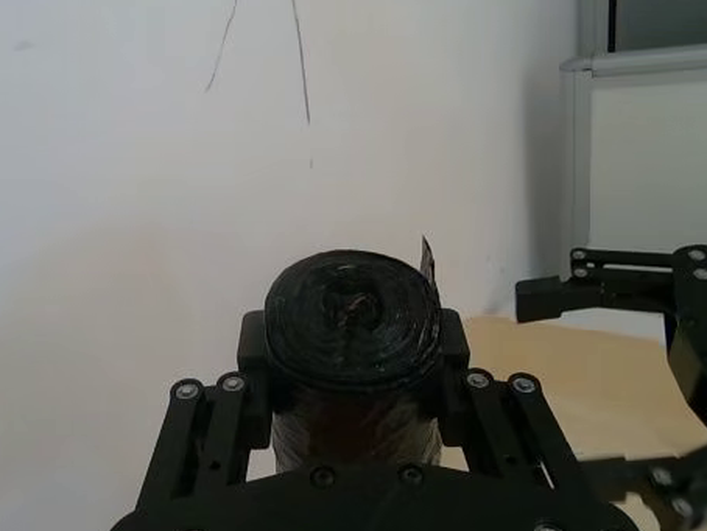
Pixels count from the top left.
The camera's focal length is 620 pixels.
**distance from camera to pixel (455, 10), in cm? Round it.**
51 centimeters

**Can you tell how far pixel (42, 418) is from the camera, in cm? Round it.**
24 centimeters

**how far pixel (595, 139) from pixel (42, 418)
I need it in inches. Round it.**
26 inches

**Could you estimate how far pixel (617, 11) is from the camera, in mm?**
912 millimeters

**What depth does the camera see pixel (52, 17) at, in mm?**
211 millimeters

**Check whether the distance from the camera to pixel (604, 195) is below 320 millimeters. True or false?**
false

